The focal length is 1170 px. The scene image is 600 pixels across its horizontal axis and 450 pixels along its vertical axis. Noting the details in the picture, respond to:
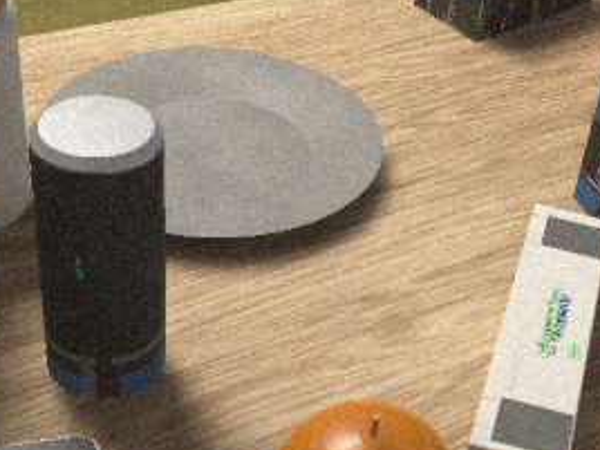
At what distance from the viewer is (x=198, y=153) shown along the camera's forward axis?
700mm

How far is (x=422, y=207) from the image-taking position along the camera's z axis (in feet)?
2.231

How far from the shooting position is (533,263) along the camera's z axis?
0.586 m

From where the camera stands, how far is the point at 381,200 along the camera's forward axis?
68.3 cm

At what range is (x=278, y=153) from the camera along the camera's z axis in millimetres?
706

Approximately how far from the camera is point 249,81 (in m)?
0.757

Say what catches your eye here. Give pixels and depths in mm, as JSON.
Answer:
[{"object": "plate", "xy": [245, 137], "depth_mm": 717}]

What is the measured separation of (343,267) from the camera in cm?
63.2
